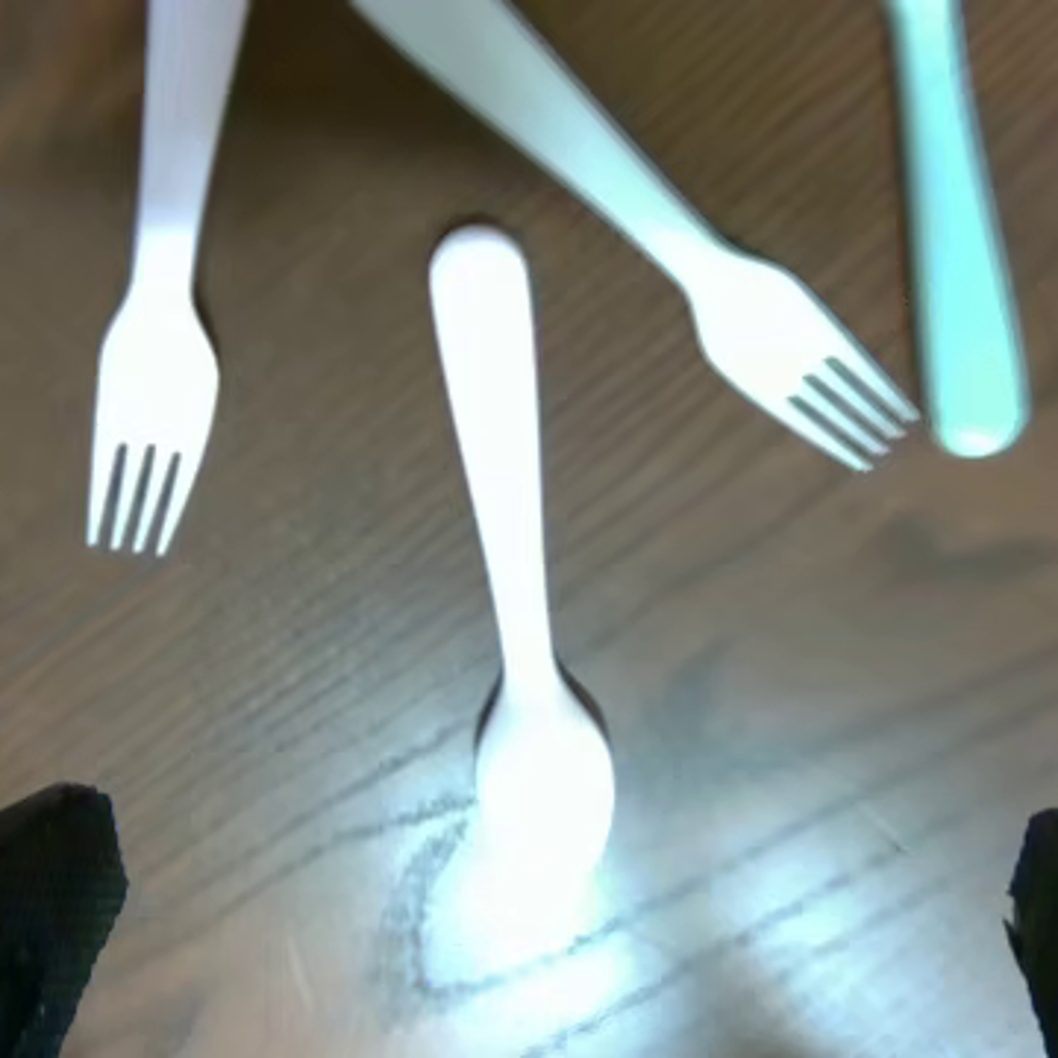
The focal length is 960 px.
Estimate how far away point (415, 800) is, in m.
0.239
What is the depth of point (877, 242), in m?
0.223
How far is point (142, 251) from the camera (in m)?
0.213
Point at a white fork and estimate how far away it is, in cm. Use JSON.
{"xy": [160, 377], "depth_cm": 21.8}
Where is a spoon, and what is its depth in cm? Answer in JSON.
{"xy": [545, 759], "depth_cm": 24.0}
